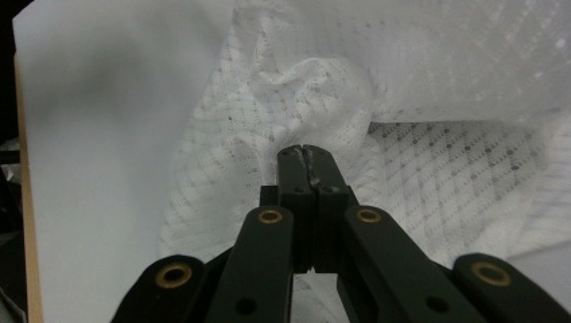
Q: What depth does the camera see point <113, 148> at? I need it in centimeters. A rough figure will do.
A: That's 20 centimetres.
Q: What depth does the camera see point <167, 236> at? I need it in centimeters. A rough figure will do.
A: That's 14 centimetres.
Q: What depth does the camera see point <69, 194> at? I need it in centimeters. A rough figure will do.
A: That's 19 centimetres.
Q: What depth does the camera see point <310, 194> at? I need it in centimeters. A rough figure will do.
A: That's 8 centimetres.
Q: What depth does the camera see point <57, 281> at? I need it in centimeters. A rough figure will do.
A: That's 16 centimetres.
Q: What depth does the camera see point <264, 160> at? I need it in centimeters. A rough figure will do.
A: That's 13 centimetres.
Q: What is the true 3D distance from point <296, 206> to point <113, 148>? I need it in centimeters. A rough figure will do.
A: roughly 17 centimetres
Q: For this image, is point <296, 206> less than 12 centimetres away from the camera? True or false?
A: true
